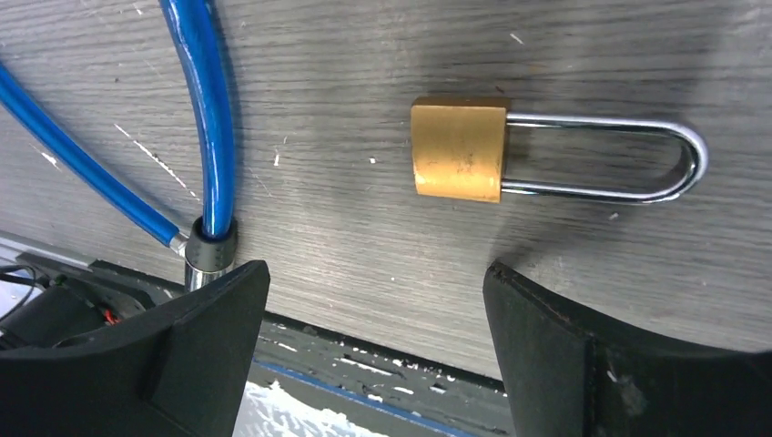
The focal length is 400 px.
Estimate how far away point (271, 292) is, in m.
0.234
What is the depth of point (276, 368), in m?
0.300
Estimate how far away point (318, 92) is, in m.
0.132
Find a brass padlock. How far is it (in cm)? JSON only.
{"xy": [459, 125], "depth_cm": 10.5}
